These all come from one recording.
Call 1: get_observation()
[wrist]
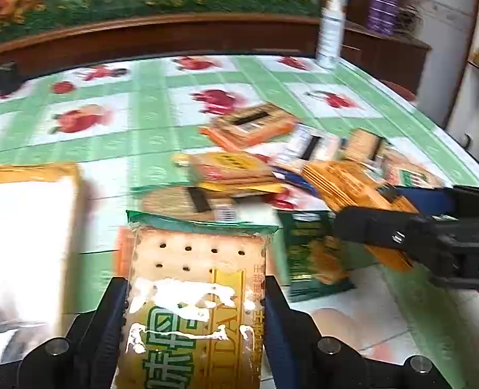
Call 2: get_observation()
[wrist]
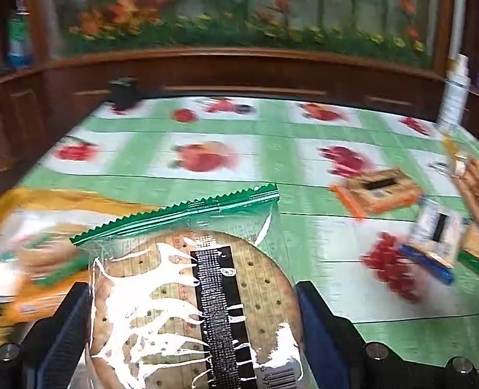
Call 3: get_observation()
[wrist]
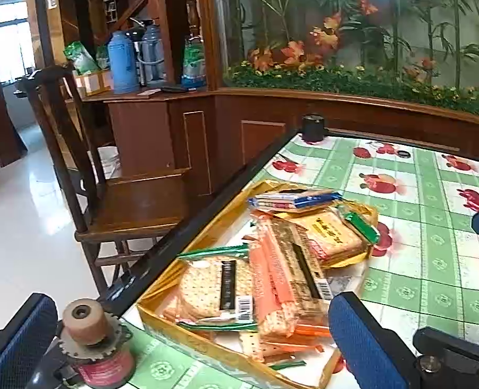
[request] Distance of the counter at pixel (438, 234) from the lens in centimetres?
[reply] 40.4 cm.
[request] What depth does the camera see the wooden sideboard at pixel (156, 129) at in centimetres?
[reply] 148.2 cm.
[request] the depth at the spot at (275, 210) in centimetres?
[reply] 37.5 cm.
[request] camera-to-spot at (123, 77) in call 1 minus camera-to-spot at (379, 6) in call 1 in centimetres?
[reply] -66.5 cm.
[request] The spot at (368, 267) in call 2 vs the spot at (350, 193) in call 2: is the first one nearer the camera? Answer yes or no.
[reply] Yes.
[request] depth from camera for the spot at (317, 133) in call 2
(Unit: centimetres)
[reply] 49.3 cm.
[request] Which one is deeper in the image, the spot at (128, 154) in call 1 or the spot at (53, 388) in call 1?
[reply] The spot at (128, 154) in call 1.
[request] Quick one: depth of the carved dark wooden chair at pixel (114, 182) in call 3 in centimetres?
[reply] 115.9 cm.
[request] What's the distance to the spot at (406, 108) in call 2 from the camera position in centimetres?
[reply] 119.0 cm.
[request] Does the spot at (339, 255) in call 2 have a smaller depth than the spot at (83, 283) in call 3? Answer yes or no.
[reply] Yes.
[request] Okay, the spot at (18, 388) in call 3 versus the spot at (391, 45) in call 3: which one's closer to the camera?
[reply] The spot at (18, 388) in call 3.
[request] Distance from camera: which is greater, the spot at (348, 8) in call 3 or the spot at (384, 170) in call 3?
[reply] The spot at (348, 8) in call 3.
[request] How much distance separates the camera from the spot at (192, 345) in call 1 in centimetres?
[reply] 9.4 cm.
